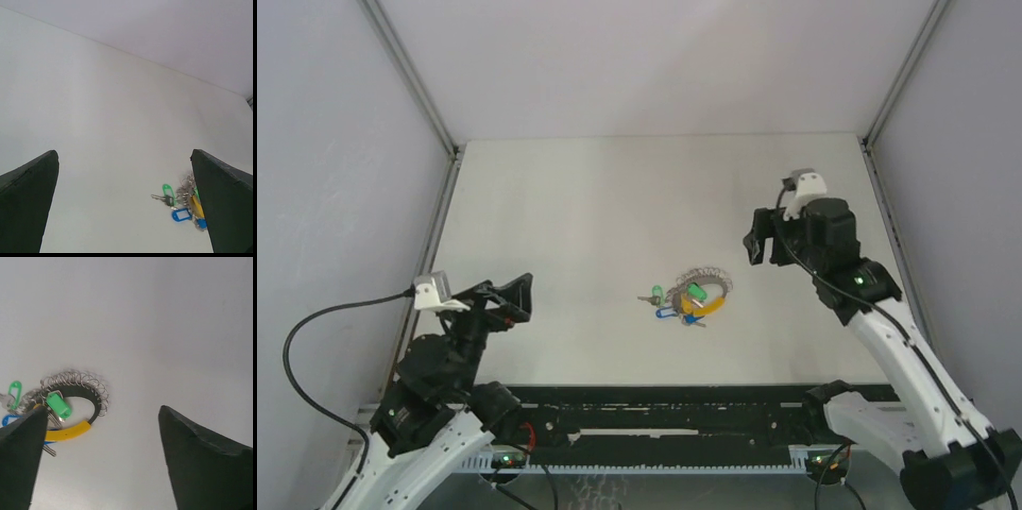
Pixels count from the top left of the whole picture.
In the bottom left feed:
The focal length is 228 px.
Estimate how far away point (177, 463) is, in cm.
11.6
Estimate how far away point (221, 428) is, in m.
0.340
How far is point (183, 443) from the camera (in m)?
0.106
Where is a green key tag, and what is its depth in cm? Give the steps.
Position in the image: (59, 405)
Edge pixels: (49, 393), (68, 417)
Span in pixels = sqrt((68 - 49)^2 + (417 - 393)^2) = 31 px
Actual span ≈ 5.1 cm
Depth = focal length * actual span / span in pixels = 228 * 5.1 / 31 = 37.5 cm
